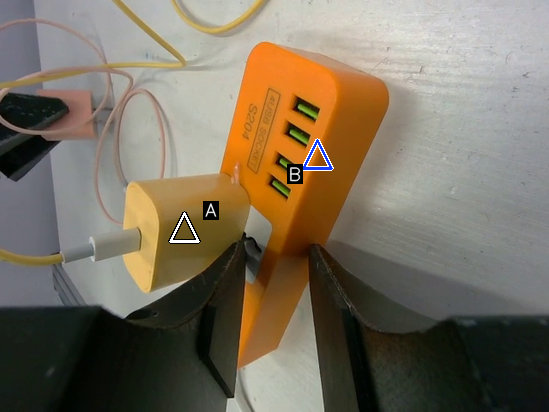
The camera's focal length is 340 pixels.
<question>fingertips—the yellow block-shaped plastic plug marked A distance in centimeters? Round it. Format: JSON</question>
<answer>{"value_cm": 4}</answer>
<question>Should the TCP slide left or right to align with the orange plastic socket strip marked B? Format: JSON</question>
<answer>{"value": "right"}</answer>
